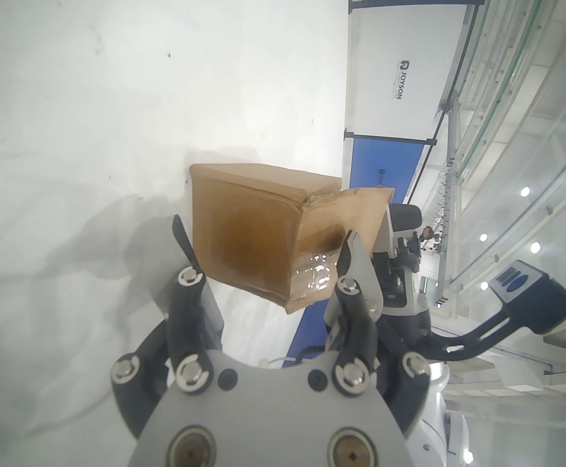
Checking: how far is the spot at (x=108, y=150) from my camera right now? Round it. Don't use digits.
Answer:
Nine centimetres
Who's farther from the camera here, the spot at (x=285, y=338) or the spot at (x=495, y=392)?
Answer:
The spot at (x=495, y=392)
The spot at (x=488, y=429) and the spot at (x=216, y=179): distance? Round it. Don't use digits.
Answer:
Seven hundred twenty-two centimetres
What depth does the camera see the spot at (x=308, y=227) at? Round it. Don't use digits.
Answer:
Eleven centimetres
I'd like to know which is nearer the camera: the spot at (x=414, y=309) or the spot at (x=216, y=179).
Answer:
The spot at (x=216, y=179)
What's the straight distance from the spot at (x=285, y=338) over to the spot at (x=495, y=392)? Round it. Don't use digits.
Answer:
Six hundred eighty-two centimetres
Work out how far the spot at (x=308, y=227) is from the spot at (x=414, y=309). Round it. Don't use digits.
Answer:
Fourteen centimetres
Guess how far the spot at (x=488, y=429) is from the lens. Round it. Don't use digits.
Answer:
Three hundred eighty-one centimetres
